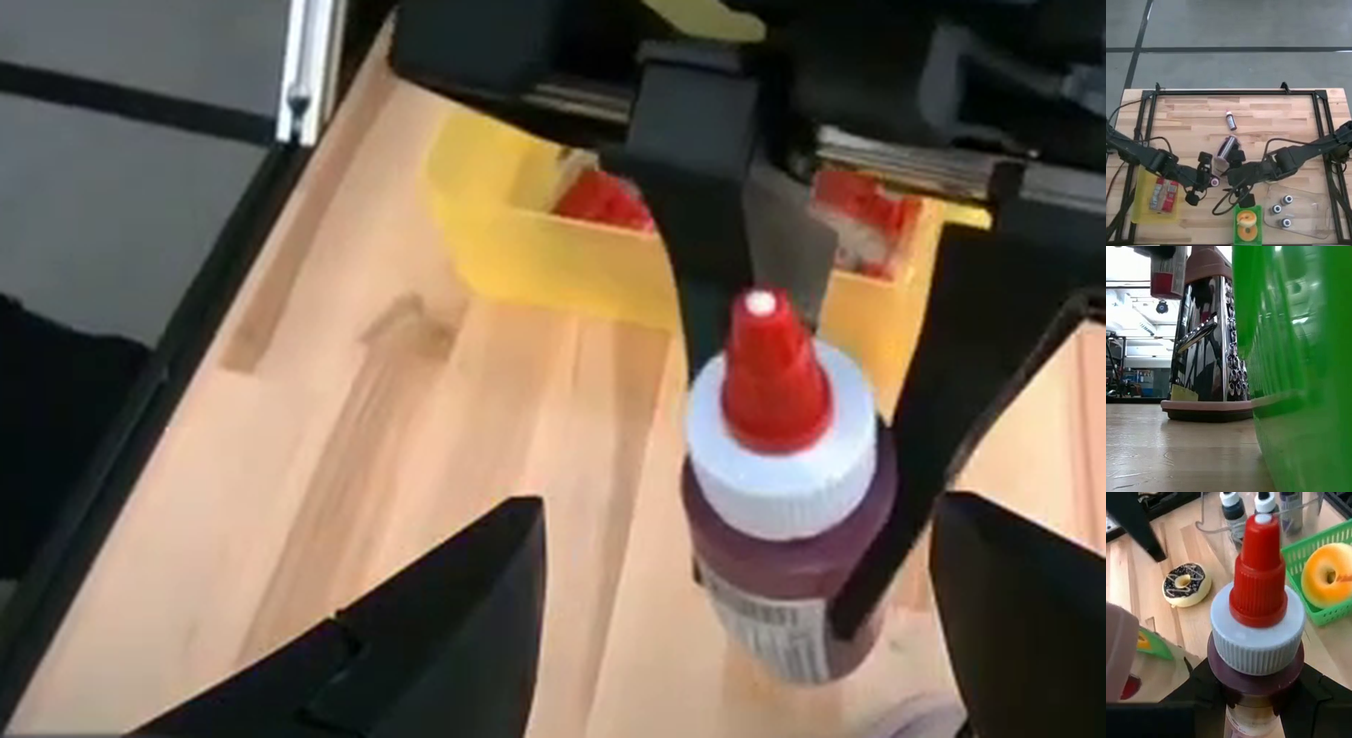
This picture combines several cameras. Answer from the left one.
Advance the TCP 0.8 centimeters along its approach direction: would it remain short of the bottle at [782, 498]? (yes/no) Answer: Yes
